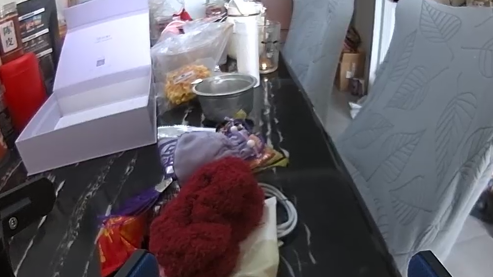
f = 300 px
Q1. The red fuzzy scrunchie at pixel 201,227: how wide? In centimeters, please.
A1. 6.2

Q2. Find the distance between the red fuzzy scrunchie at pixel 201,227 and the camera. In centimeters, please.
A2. 20.0

